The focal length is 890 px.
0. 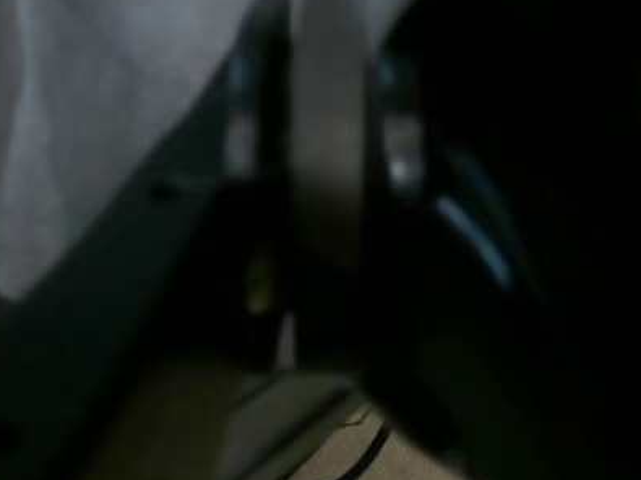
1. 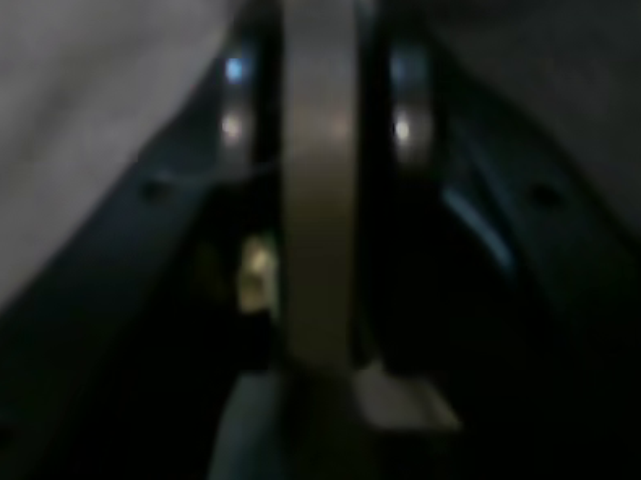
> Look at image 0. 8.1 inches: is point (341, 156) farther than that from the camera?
Nope.
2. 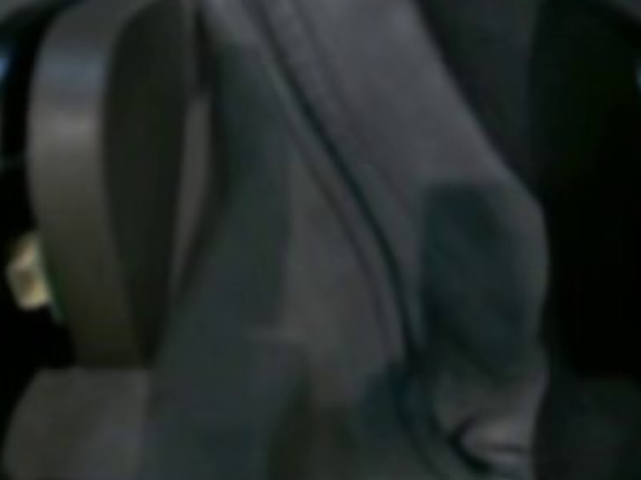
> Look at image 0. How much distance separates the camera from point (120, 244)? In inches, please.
I'd say 3.1 inches.
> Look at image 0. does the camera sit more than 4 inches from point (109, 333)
Nope.
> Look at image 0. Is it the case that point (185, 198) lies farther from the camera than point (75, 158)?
Nope.
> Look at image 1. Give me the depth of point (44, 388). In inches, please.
2.5 inches.
